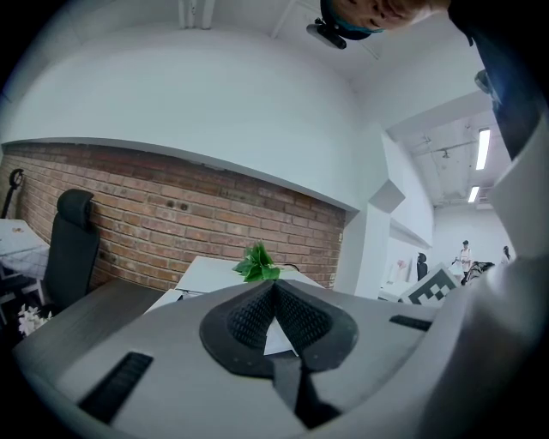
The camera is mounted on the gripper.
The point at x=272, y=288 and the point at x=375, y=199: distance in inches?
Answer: About 39.7in
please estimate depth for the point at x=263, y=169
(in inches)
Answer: About 22.1in
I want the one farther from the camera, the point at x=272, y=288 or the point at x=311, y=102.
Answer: The point at x=311, y=102
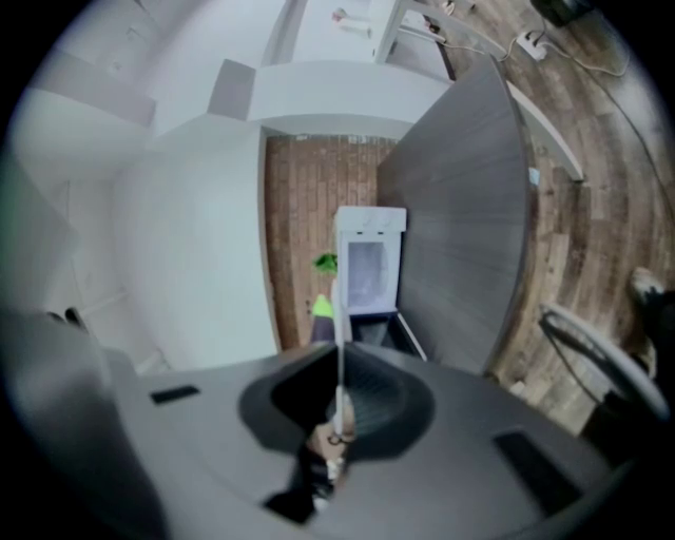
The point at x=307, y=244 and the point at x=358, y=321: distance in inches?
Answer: About 21.7in
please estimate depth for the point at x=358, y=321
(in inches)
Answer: About 23.5in
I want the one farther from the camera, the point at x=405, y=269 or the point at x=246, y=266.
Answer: The point at x=246, y=266
